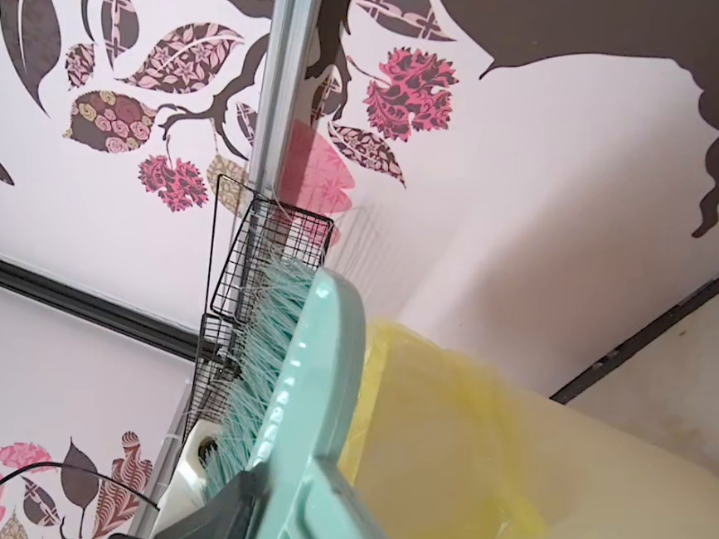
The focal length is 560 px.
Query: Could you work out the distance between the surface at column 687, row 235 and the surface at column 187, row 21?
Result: Approx. 0.481 meters.
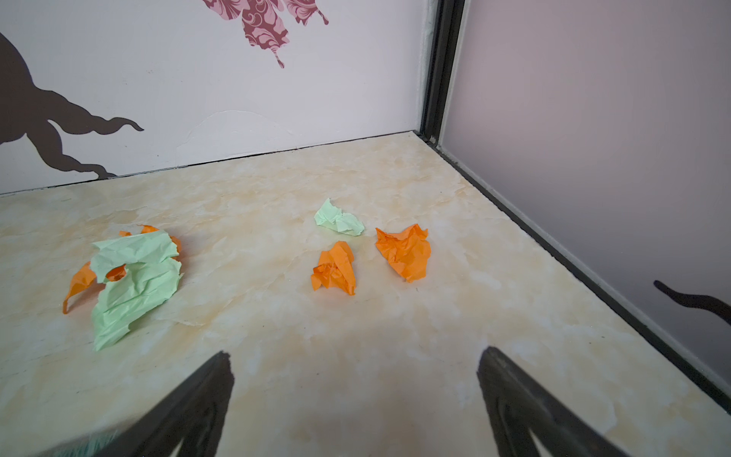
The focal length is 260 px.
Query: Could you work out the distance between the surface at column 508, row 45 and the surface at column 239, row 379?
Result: Approx. 0.443 meters.
